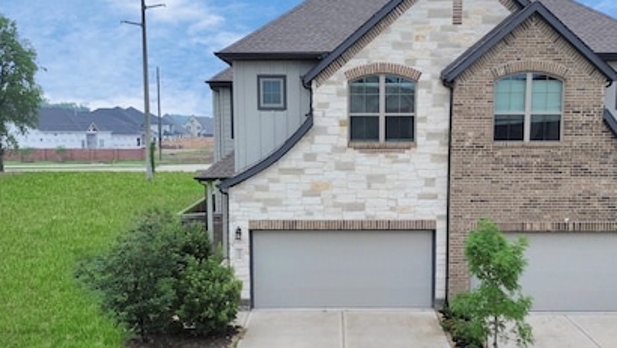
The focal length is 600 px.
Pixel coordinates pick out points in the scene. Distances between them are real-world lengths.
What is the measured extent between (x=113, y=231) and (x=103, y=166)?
35978 mm

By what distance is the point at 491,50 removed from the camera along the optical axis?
1263 cm

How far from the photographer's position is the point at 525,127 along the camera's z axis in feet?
42.3

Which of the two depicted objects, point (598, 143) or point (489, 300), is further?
point (598, 143)

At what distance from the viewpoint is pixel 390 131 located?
44.0 feet

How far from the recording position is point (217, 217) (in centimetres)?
1960

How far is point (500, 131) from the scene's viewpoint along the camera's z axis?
13.0 metres

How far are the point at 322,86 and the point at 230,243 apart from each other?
4.02 metres

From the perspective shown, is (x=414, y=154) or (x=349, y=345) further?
(x=414, y=154)

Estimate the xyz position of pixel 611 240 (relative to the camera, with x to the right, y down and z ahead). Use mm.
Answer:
(6775, 1473, 13068)

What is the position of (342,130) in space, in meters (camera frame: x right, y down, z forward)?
(0.76, -0.96, 13.35)

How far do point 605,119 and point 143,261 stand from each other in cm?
993

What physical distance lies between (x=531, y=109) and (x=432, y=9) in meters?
3.06

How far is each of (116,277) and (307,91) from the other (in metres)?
6.16

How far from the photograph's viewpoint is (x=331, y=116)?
1332 cm

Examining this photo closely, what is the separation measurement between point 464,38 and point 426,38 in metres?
0.84

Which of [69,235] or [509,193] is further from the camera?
[69,235]

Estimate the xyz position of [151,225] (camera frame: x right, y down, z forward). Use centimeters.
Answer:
(-298, 98, 1164)

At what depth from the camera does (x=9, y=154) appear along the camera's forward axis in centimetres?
6756

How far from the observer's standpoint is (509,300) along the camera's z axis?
857 cm

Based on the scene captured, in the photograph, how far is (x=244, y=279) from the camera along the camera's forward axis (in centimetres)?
1359

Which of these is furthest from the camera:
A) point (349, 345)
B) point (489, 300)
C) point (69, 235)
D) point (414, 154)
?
point (69, 235)

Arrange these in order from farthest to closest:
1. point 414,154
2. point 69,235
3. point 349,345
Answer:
point 69,235 > point 414,154 > point 349,345
